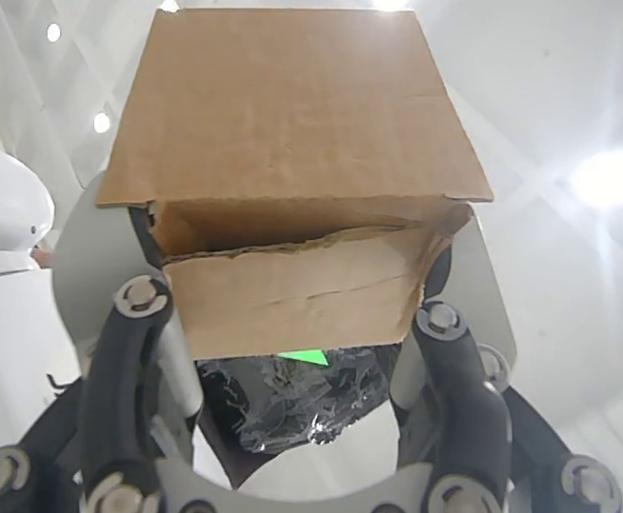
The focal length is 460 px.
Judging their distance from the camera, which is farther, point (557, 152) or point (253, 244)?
point (557, 152)

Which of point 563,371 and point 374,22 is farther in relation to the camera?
point 563,371

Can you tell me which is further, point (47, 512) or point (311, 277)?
point (311, 277)

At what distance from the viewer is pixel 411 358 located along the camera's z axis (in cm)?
9.0

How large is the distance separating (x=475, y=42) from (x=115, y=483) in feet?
21.30

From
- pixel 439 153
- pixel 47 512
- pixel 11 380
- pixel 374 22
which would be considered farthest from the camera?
pixel 11 380

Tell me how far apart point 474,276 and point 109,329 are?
2.96 inches

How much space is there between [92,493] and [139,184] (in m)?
0.06

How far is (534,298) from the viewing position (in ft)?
19.23

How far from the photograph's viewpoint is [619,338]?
5642 mm

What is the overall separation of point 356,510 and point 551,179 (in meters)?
6.28

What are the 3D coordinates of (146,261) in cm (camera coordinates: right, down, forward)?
(-3.3, 0.1, 9.1)

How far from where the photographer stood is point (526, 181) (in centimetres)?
564.1

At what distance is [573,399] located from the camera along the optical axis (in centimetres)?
595.5

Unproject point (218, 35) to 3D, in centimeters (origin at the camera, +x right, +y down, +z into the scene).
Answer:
(-2.7, -6.5, 12.7)

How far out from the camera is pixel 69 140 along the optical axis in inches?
318.28

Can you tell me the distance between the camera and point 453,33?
5.64 m

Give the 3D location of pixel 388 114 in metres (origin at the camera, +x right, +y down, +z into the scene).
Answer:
(0.020, -0.036, 0.114)

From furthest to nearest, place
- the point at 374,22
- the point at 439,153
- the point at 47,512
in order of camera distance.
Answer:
1. the point at 374,22
2. the point at 439,153
3. the point at 47,512

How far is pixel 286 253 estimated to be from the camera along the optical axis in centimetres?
10.5

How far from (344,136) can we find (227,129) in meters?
0.03

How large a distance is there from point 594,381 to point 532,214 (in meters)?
2.21

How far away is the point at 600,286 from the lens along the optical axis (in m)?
5.60
